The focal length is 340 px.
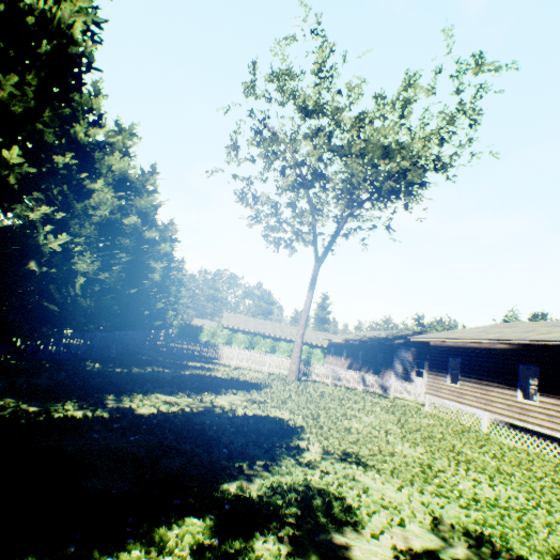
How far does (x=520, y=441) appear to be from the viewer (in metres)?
15.7

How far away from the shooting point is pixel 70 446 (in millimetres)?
5270

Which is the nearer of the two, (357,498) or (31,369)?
(357,498)

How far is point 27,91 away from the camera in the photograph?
270 inches

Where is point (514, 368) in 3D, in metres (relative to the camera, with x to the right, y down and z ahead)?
(10.88, 4.08, 16.67)

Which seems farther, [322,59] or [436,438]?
[322,59]

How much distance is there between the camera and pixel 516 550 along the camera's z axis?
522cm

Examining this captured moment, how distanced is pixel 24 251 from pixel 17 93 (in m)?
3.26

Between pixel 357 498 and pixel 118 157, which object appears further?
pixel 118 157

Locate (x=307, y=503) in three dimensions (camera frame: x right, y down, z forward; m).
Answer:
(0.39, 3.31, 5.22)

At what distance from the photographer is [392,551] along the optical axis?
4.51m

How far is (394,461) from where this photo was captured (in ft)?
28.8

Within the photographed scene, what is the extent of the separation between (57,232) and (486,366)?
67.7 feet

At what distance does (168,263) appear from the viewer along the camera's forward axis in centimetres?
3821

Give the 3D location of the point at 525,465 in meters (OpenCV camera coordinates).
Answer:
(7.64, 5.79, 11.32)

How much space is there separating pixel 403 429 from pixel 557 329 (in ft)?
30.5

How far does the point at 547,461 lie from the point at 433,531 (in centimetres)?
1066

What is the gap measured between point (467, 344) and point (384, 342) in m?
11.3

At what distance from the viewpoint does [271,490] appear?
5.34 m

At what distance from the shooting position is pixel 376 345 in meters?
35.3

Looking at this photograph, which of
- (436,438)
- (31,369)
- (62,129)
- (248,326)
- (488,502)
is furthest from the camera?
(248,326)

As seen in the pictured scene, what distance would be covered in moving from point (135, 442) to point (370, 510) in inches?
159

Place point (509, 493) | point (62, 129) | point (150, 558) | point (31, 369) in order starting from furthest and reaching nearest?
point (31, 369)
point (62, 129)
point (509, 493)
point (150, 558)
